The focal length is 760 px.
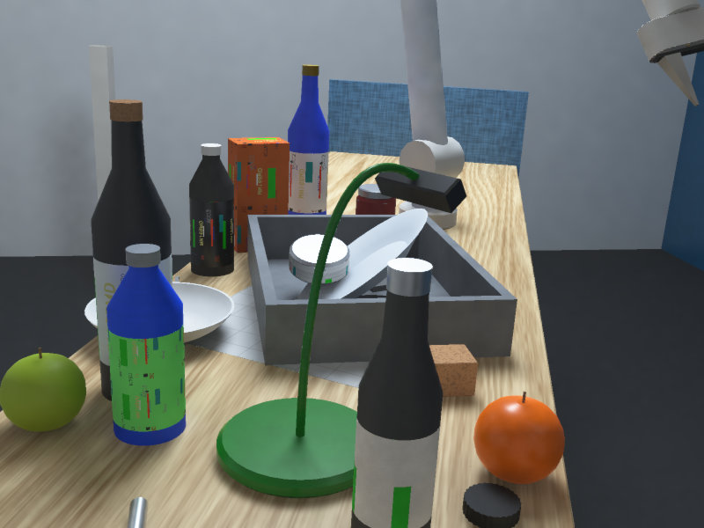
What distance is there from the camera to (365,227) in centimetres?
125.0

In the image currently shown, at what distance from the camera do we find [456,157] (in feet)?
4.802

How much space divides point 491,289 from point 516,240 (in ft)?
1.641

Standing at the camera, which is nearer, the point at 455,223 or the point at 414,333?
the point at 414,333

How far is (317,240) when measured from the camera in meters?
1.074

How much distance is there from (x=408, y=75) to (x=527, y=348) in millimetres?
682

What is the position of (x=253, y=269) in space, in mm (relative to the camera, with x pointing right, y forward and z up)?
(-143, 1091, -8)

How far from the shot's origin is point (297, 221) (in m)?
1.225

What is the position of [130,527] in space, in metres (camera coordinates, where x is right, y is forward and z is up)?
(-0.167, 0.569, -0.199)

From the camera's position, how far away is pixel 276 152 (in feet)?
4.080

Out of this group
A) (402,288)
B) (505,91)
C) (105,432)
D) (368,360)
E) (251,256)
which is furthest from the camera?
(505,91)

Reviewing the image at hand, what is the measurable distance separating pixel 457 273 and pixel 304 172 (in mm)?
410

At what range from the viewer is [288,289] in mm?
1105

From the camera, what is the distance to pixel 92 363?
33.67 inches

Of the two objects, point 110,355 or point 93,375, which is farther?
point 93,375

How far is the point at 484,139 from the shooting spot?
85.47 inches

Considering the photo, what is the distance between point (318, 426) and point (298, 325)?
17.4 centimetres
